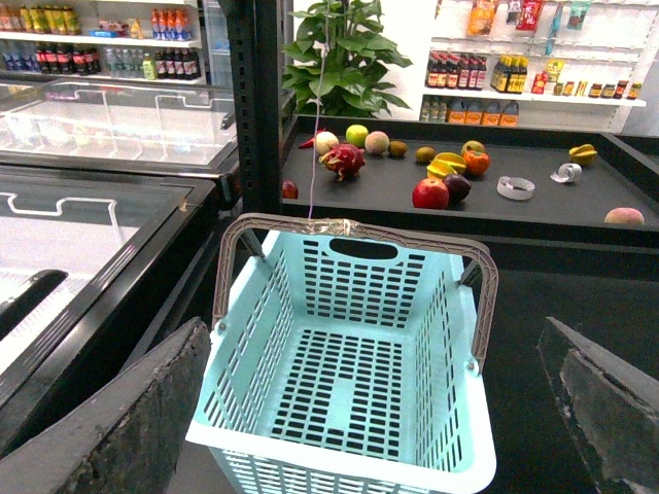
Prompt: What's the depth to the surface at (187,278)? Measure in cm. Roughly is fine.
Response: about 75 centimetres

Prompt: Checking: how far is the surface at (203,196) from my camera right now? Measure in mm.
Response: about 838 millimetres

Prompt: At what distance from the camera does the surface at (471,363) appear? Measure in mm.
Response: about 426 millimetres

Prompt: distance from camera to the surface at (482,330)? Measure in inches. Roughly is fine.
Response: about 16 inches

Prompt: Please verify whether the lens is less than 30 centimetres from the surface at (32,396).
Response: no

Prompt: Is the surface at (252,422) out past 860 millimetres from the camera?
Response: no

